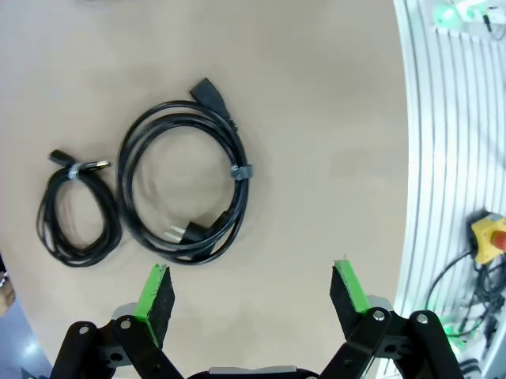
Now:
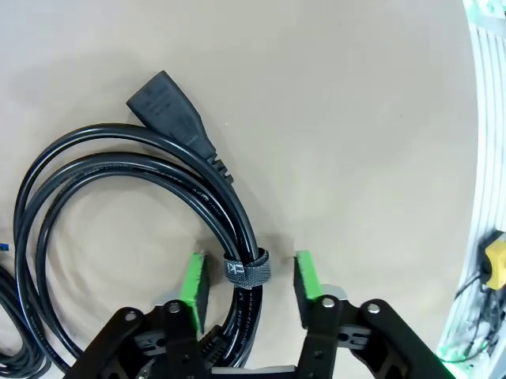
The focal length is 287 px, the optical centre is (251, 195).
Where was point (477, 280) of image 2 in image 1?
[468, 256]
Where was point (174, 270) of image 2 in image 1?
[206, 179]
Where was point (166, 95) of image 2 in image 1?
[207, 88]
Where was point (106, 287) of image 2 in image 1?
[167, 190]
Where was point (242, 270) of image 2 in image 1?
[237, 168]
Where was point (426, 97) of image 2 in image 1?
[358, 86]
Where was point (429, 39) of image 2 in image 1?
[362, 50]
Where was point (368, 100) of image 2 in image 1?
[315, 90]
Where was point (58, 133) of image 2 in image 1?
[151, 105]
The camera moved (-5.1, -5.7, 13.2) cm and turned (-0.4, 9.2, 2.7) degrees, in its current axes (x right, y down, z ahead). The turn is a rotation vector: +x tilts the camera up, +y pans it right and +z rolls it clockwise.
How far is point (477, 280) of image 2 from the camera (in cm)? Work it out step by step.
Same point in image 1: (468, 256)
Lens distortion: too large to triangulate
Depth ≈ 42.1 cm
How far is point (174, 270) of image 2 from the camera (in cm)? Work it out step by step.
Same point in image 1: (206, 179)
Lens distortion: small
Without the rotation = (206, 179) rotated by (0.4, -9.2, -2.7) degrees = (156, 180)
Shift in y = 180 − 270 = -90 px
Pixels from centre = 180 − 195 = -15 px
Depth = (focal length × move down − pixels from centre × move ahead) ÷ shift = (287 × (-5.7) − (-15) × 13.2) ÷ (-90) = (-1635.9 − (-198)) ÷ (-90) = -1437.9 ÷ (-90) = 16.0 cm
